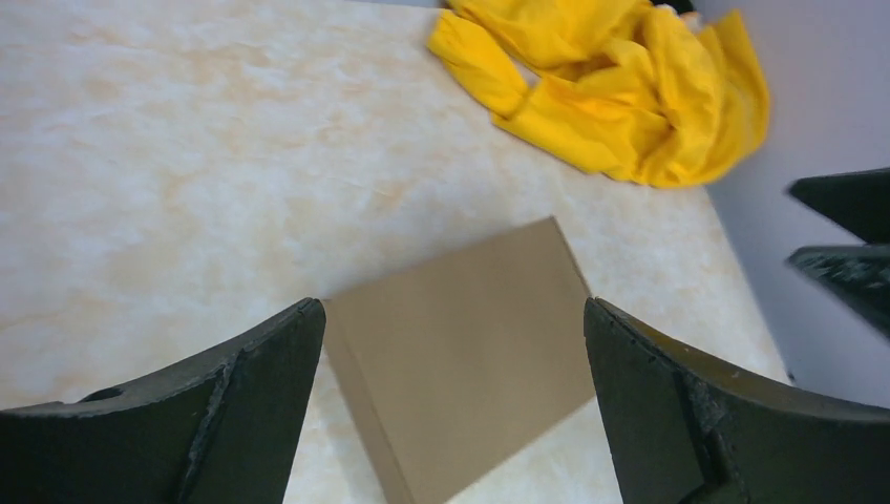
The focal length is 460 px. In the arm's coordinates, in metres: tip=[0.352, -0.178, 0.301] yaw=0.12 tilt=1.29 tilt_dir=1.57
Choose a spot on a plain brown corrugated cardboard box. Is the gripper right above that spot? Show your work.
Plain brown corrugated cardboard box: pixel (456, 335)
Where the gripper would land: (325, 391)
Gap right in the picture: about 0.098 m
Gap up in the picture: about 0.046 m
Picture right, in the arm's axes = (cos(yaw), sin(yaw)) = (cos(0.12), sin(0.12)) = (0.993, 0.120)
Picture up, in the arm's axes = (-sin(yaw), cos(yaw)) = (-0.120, 0.993)
Move = gap right * picture right + gap up * picture up = 0.098 * (0.993, 0.120) + 0.046 * (-0.120, 0.993) = (0.092, 0.057) m
Goal = tip + move = (0.352, -0.178) + (0.092, 0.057) = (0.444, -0.121) m
Length of the move = sqrt(0.092^2 + 0.057^2) = 0.108 m
Lined up (within 0.02 m)? 0.108 >= 0.02, so no
